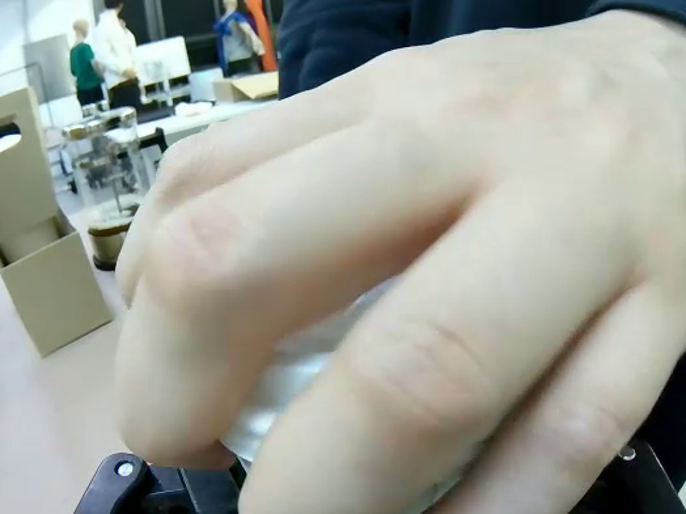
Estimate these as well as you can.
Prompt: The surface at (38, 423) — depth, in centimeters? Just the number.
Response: 28.7

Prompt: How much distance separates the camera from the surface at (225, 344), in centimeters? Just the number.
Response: 6.5

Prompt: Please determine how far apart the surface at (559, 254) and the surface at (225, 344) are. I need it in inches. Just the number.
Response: 1.9

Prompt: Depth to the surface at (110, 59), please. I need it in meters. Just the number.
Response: 3.469

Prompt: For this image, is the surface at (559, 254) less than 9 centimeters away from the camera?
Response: yes

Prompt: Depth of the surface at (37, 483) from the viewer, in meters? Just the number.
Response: 0.235

